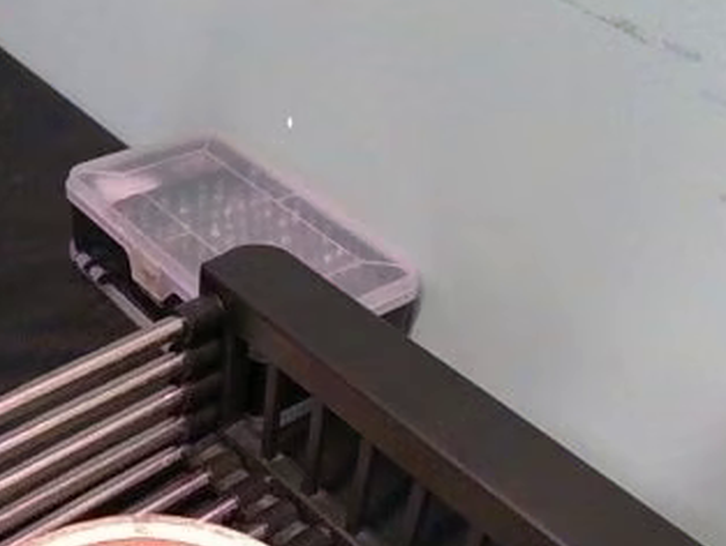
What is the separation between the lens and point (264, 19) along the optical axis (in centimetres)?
43.5

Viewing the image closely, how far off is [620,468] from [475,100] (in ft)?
0.49

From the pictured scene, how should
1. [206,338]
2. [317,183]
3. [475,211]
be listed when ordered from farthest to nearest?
1. [317,183]
2. [475,211]
3. [206,338]

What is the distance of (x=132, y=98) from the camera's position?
55.5 cm

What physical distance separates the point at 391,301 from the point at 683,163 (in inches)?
5.31

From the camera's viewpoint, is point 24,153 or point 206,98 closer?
point 206,98

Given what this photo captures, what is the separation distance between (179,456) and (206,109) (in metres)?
0.22

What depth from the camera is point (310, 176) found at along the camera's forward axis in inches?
17.55

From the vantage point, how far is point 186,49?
1.627 feet

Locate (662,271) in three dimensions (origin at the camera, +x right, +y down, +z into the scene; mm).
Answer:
(99, 0, 311)

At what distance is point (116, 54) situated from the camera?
554 millimetres

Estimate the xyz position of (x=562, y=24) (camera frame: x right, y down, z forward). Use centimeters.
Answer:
(6.5, -8.0, 31.3)

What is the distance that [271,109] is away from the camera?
45.4 cm

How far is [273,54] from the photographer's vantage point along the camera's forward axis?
0.44 m

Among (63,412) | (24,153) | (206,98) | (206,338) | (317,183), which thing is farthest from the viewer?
(24,153)

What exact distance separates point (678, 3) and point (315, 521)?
202 mm

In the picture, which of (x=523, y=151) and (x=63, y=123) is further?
(x=63, y=123)

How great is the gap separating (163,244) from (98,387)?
0.372ft

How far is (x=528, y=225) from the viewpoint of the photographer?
0.35 m

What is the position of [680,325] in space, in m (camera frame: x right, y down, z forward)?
(0.107, 0.018, 0.312)

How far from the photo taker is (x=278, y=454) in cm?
33.8

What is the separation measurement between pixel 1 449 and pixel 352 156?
208 millimetres

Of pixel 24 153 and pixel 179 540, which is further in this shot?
pixel 24 153
